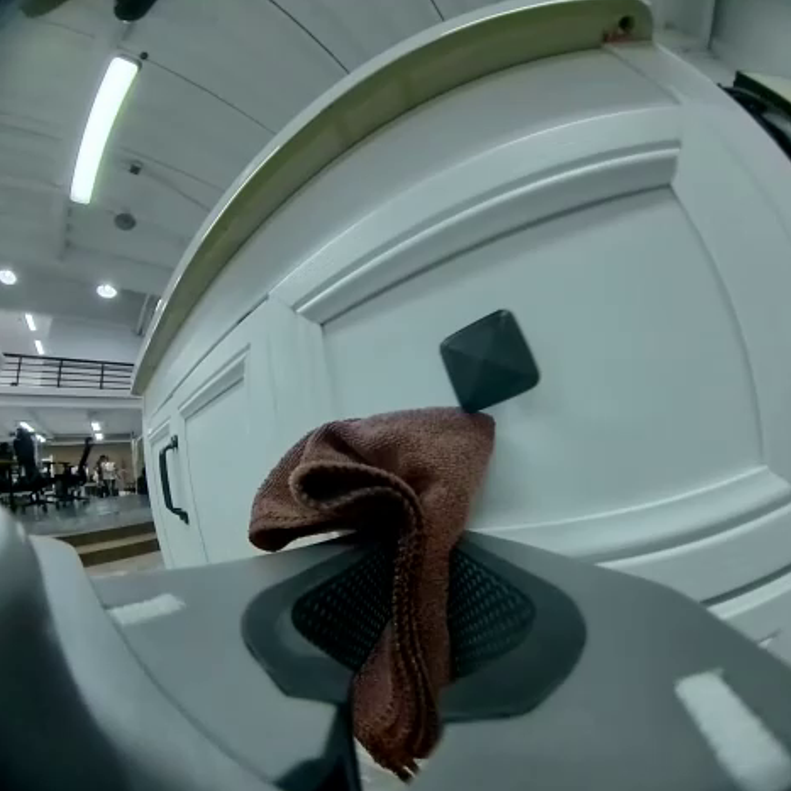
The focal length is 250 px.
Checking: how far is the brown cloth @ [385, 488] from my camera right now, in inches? 3.3 inches
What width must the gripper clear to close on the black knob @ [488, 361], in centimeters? 3.0 centimeters
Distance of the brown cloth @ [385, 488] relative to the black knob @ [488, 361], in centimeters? 5.7 centimeters
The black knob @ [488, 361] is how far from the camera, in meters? 0.088 meters
